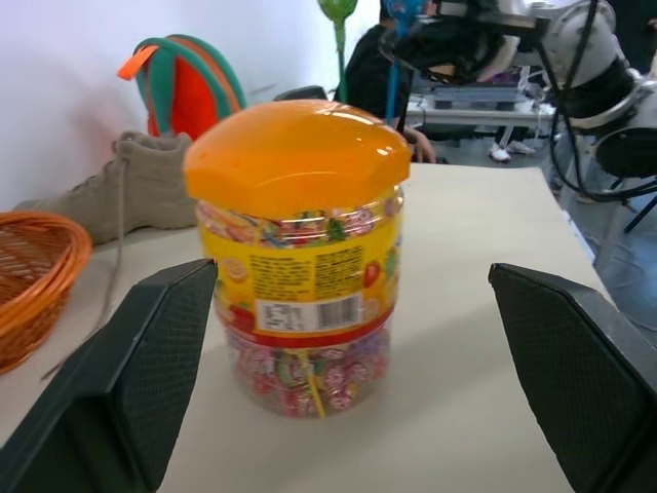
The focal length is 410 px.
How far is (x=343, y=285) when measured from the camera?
240 millimetres

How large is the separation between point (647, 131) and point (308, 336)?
0.34 metres

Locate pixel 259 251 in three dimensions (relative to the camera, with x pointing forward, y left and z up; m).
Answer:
(0.222, 0.036, -0.002)

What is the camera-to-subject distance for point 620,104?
34.5cm

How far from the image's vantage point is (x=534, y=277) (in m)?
0.09

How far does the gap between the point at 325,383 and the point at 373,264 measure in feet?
0.32

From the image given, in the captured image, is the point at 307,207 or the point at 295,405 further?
the point at 295,405

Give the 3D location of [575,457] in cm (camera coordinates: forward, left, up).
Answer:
(6.8, -4.2, -3.5)

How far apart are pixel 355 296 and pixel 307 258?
0.04m

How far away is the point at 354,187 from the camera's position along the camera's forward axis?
0.21 meters

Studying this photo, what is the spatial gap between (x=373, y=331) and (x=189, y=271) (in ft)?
0.69

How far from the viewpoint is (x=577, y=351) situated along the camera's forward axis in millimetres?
68

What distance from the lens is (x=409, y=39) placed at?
10.91 inches

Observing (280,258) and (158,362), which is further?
(280,258)

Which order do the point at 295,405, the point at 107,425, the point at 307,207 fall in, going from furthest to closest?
the point at 295,405
the point at 307,207
the point at 107,425

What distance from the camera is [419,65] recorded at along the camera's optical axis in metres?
0.29

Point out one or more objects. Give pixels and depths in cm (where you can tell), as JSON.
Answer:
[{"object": "grey shoe", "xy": [134, 190]}, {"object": "green lollipop", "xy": [337, 13]}, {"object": "wicker basket", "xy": [31, 277]}, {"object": "pale table", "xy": [484, 339]}, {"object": "jar", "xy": [299, 258], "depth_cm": 22.3}]

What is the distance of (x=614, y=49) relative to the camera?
1.078 ft
